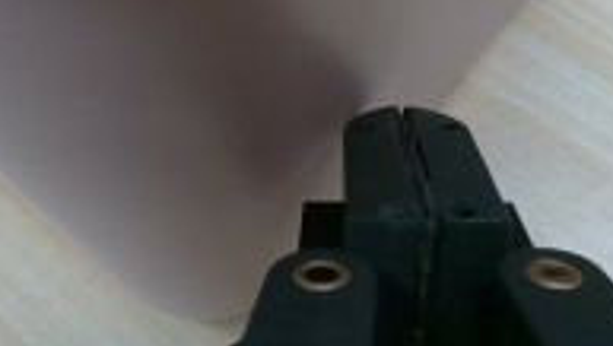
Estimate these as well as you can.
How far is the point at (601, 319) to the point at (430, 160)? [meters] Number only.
0.033
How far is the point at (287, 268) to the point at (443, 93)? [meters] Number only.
0.102
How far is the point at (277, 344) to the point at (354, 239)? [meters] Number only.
0.020
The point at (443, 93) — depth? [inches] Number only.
6.5
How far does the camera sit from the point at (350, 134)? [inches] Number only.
4.0
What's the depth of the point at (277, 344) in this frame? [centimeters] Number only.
6.4
